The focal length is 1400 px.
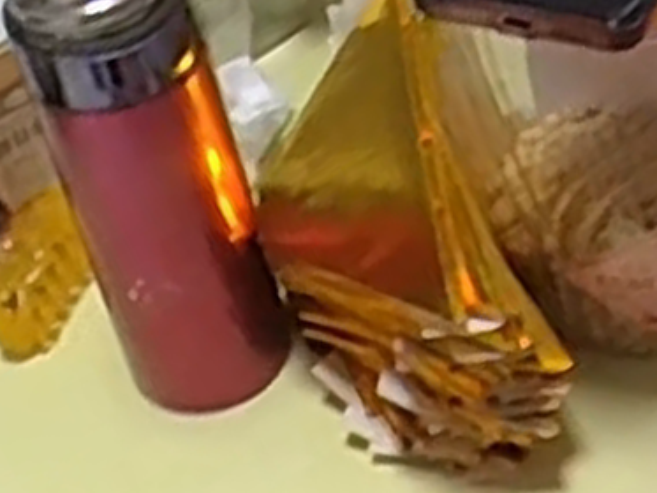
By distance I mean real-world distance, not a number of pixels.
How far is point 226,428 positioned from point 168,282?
0.08 metres

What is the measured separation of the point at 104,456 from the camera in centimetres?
59.2

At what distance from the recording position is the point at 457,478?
53.7cm

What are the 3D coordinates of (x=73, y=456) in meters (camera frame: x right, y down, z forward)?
(-0.105, 0.087, 0.596)

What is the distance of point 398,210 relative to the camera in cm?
51.0

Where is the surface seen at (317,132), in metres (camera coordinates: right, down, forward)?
(-0.004, -0.046, 0.570)

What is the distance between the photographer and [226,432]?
0.58 meters

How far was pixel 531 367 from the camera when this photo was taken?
506 millimetres

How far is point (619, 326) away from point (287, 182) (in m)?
0.14

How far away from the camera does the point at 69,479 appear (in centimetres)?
58.9

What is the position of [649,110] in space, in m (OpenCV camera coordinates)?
(0.144, -0.061, 0.617)

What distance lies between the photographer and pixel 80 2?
0.47 meters

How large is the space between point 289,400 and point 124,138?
0.14m

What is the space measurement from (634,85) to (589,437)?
0.17 meters

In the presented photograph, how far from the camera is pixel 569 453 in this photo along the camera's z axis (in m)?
0.54

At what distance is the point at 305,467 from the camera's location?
0.56 m
